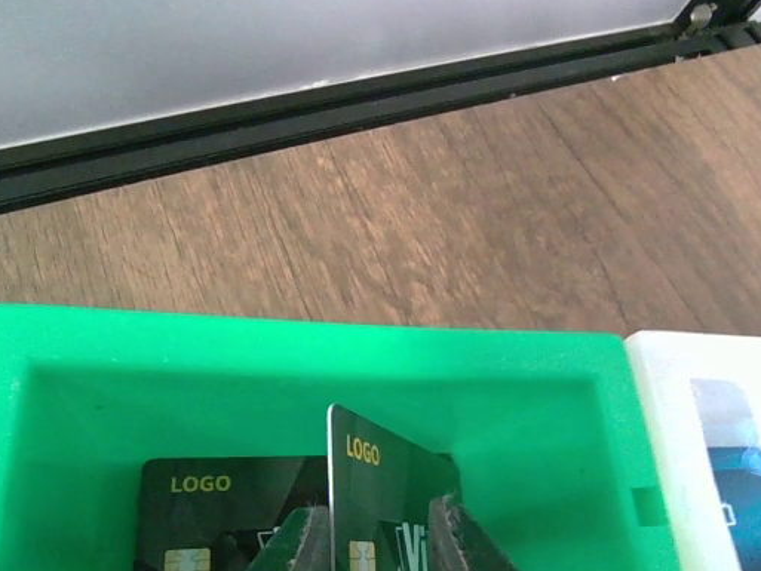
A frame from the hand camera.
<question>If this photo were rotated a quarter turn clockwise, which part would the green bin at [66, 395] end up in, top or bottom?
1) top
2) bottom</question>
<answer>1) top</answer>
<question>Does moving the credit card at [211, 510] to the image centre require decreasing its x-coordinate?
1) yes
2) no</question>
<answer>2) no</answer>
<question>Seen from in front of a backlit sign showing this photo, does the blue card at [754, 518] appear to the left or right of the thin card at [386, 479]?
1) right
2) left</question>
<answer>1) right</answer>
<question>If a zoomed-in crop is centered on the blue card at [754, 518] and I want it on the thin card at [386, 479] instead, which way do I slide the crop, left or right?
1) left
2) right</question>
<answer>1) left</answer>
